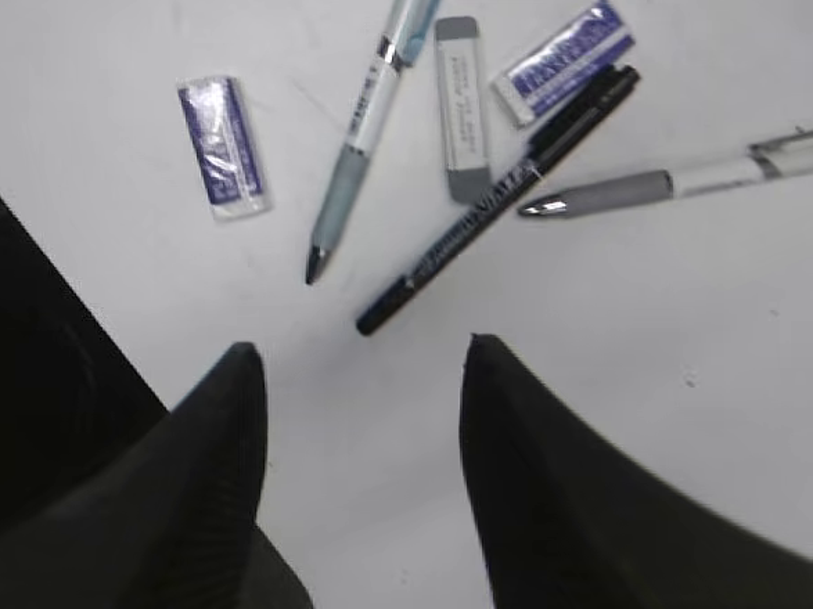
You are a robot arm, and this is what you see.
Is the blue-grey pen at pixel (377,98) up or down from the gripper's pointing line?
Up
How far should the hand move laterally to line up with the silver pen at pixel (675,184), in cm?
11.5 cm to the right
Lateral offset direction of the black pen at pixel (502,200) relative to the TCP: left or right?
Right
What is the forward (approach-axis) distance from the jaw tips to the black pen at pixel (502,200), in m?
0.132 m
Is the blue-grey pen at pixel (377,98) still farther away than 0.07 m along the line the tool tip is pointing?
Yes
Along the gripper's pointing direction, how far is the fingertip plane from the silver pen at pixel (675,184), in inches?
5.3 in
